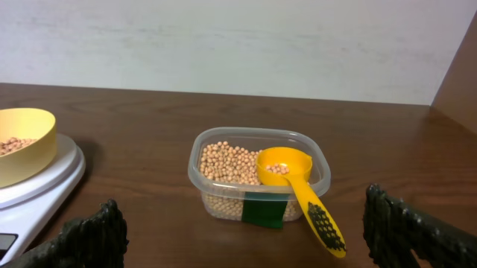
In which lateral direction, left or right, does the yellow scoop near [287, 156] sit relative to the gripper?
Should be right.

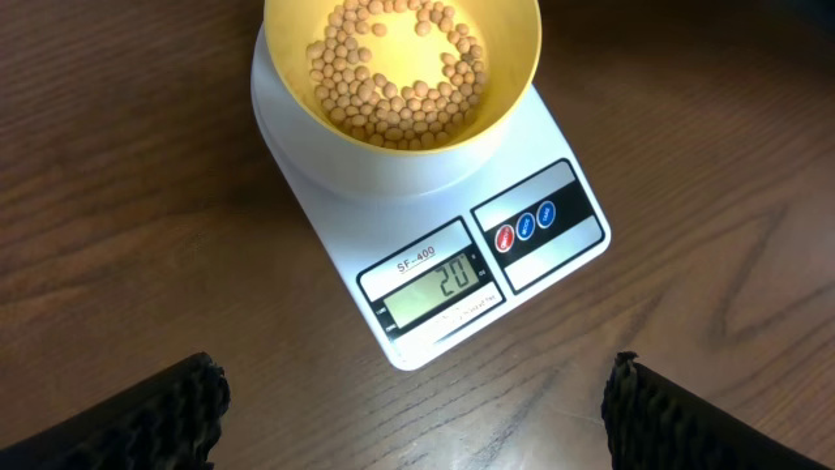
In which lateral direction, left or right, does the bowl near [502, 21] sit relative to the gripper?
Should be right.

